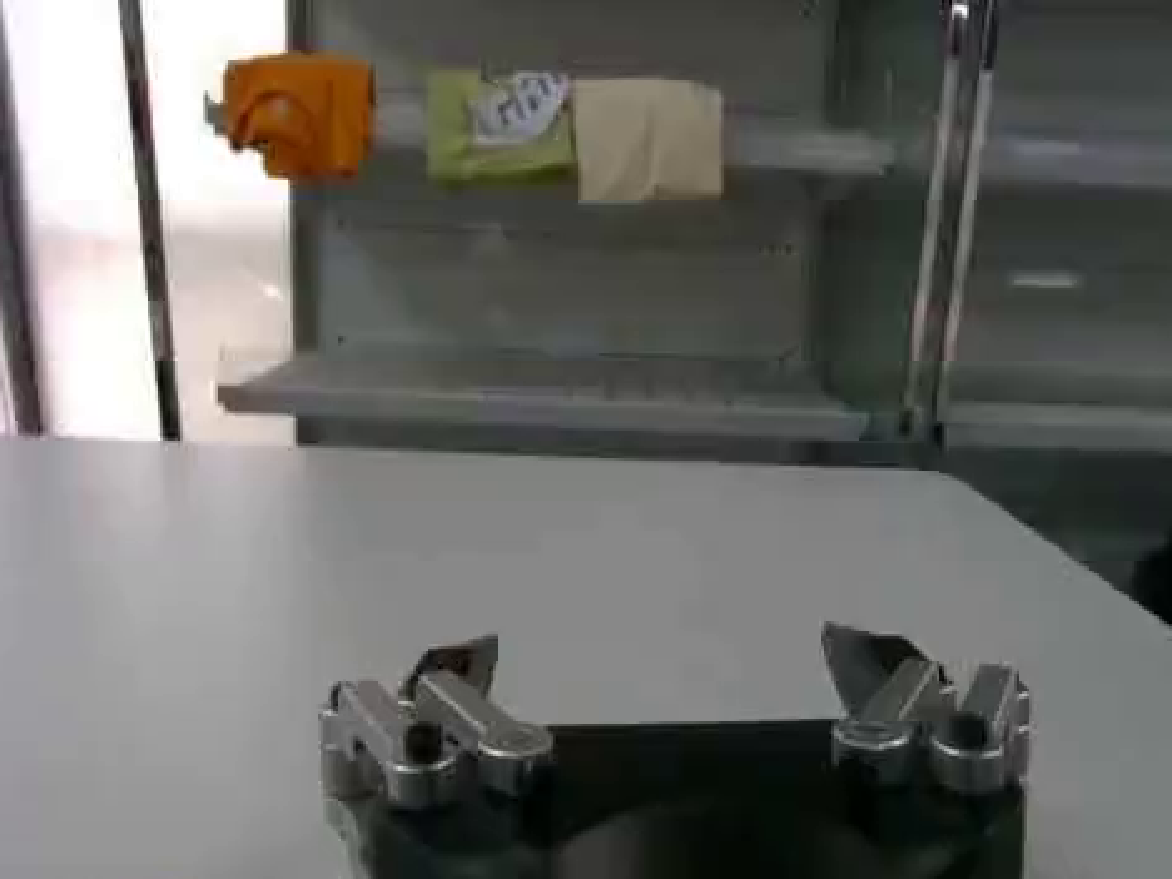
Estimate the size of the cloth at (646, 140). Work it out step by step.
Actual size ≈ 18.7 cm
Opposite edges: (577, 140), (722, 140)
Apparent size = 722 − 577 = 145 px
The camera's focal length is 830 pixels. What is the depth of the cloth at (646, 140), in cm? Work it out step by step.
Depth = focal length × actual size / apparent size = 830 × 18.7 / 145 = 107.0 cm
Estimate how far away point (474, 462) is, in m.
0.614
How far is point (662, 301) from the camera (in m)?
1.483
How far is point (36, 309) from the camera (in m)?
1.705
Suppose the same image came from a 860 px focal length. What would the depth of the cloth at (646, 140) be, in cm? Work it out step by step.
Depth = focal length × actual size / apparent size = 860 × 18.7 / 145 = 110.9 cm
